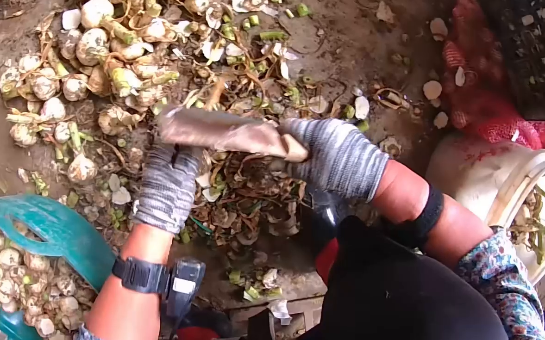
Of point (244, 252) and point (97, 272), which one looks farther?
point (244, 252)

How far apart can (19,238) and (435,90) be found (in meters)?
0.722

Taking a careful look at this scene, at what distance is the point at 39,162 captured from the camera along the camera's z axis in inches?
17.72

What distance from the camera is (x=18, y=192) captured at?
457 mm

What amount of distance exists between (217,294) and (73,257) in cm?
35.1

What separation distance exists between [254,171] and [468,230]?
31.5 centimetres

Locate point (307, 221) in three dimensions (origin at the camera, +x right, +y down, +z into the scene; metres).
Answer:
(0.064, 0.091, 0.509)

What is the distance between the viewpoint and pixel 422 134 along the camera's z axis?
51.0 centimetres

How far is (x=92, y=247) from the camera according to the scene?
0.412m

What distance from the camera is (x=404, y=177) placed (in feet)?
0.959

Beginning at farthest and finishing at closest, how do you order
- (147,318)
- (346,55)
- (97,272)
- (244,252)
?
(244,252) > (346,55) > (97,272) > (147,318)

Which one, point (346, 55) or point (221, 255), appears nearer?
point (346, 55)

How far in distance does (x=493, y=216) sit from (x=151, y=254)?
0.451 m

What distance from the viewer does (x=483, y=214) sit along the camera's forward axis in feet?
1.135

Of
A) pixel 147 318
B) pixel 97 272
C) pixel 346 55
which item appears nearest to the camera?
pixel 147 318

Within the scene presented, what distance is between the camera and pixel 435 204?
0.277m

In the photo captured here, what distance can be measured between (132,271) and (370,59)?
47.8cm

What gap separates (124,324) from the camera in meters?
0.237

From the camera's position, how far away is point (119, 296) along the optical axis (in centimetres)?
24.7

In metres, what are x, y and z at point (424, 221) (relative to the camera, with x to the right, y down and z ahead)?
(0.167, 0.049, 0.274)

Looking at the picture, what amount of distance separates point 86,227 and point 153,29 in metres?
0.386

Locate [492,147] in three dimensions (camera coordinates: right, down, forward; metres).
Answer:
(0.377, -0.053, 0.376)
